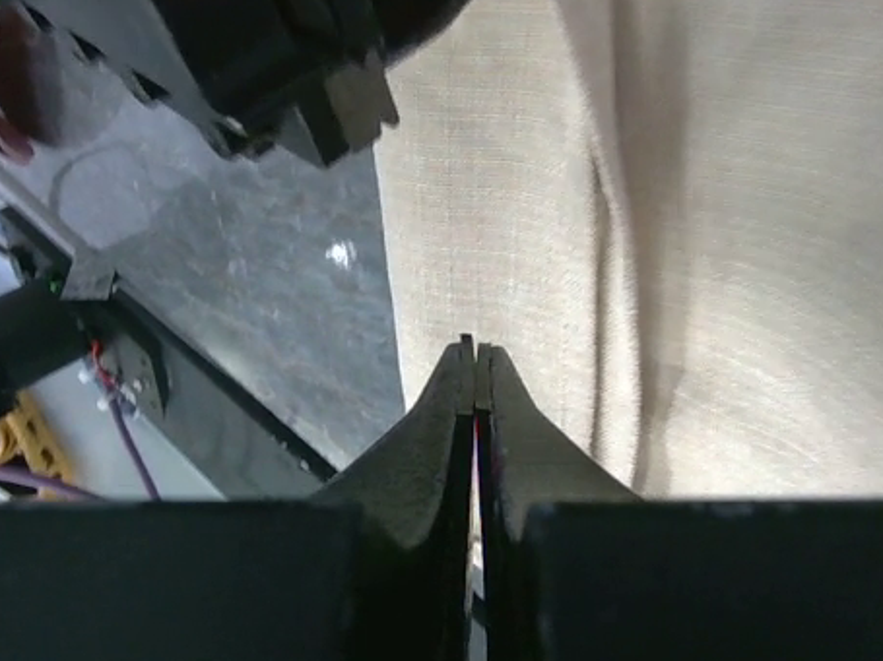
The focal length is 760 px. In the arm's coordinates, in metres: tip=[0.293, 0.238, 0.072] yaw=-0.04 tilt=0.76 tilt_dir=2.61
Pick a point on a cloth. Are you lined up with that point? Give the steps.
Cloth: at (752, 156)
Going straight down, the gripper lands at: (615, 257)
Error right in the picture ≈ 0.027 m
Error up in the picture ≈ 0.032 m
Picture right, in the arm's axes = (cos(yaw), sin(yaw)) = (cos(-0.04), sin(-0.04)) = (0.999, -0.040)
Picture up, in the arm's axes = (-sin(yaw), cos(yaw)) = (0.040, 0.999)
Move = error right × picture right + error up × picture up = 0.027 × (0.999, -0.040) + 0.032 × (0.040, 0.999) = (0.028, 0.031) m
New position = tip + move = (0.293, 0.238) + (0.028, 0.031) = (0.321, 0.269) m
Distance to move = √(0.028² + 0.031²) = 0.042 m
Lined up (within 0.02 m)? 0.042 ≥ 0.02, so no
